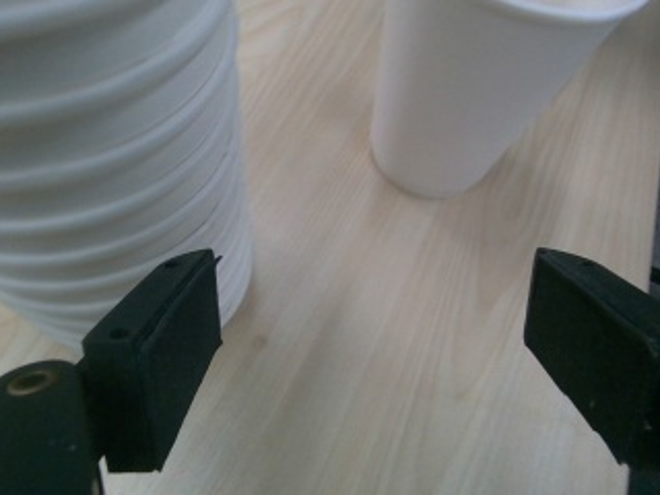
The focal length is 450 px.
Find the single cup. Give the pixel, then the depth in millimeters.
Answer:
(481, 83), 154 millimeters

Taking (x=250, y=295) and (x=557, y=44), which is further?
(x=250, y=295)

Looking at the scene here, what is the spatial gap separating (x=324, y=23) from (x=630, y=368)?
0.890 ft

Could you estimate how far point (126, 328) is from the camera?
0.066 m

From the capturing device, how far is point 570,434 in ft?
0.577

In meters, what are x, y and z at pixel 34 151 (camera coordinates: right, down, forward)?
(-0.052, -0.017, 0.077)

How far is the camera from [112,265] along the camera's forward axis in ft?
0.362

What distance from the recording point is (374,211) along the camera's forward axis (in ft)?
0.710

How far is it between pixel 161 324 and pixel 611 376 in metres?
0.074

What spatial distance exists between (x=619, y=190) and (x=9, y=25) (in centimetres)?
27.5

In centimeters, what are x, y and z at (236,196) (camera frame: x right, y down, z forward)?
(-2.9, -1.5, 13.7)

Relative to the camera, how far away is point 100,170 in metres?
0.085

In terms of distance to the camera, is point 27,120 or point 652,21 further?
point 652,21

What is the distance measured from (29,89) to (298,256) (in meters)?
0.137

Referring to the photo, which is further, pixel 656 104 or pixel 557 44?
pixel 656 104

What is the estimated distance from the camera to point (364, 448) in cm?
16.4

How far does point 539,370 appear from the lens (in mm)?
187

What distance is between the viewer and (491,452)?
6.64 inches
